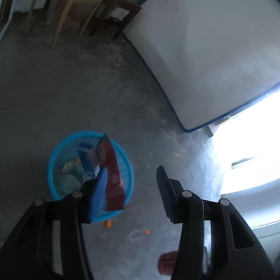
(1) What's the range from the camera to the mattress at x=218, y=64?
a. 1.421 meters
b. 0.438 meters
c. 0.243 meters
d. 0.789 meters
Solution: d
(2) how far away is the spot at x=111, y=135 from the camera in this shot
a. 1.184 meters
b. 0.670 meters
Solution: b
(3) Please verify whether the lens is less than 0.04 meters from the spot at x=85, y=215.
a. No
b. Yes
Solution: a
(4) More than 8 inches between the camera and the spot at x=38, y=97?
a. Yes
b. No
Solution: a
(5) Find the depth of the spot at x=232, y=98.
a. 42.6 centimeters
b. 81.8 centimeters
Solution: b
